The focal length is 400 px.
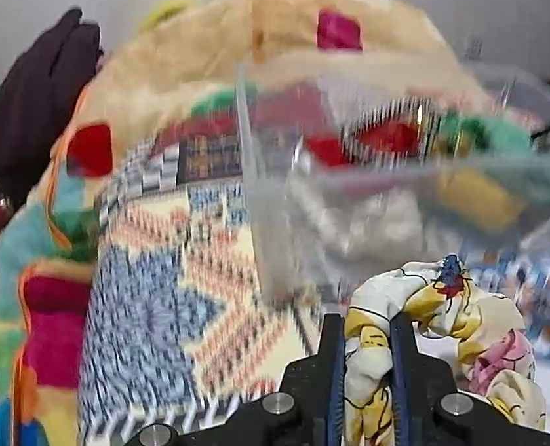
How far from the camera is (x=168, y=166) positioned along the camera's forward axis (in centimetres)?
33.4

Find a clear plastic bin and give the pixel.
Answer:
(265,195)

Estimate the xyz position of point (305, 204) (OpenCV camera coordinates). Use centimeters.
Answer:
(1.3, -0.8, 17.6)

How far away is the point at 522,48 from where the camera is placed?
1.595 metres

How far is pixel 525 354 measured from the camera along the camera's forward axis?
106 mm

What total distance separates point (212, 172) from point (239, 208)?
5.7cm

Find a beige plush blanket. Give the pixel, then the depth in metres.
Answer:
(238, 31), 0.644 metres

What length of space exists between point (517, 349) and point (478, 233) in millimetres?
119

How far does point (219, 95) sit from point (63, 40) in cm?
47.6

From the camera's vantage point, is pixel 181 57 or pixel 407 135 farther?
pixel 181 57

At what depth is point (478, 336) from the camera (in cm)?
11.0

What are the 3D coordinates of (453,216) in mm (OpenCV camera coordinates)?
(93, -4, 198)

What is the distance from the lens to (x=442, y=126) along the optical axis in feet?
0.765

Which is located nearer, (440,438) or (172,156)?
(440,438)

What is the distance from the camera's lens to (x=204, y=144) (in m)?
0.365

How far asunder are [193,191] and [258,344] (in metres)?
0.144

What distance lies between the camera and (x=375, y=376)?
0.097 metres

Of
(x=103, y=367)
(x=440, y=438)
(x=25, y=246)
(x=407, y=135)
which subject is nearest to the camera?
(x=440, y=438)

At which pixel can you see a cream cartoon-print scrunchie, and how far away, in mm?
[455,326], 114 mm

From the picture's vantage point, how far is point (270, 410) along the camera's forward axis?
0.075 metres
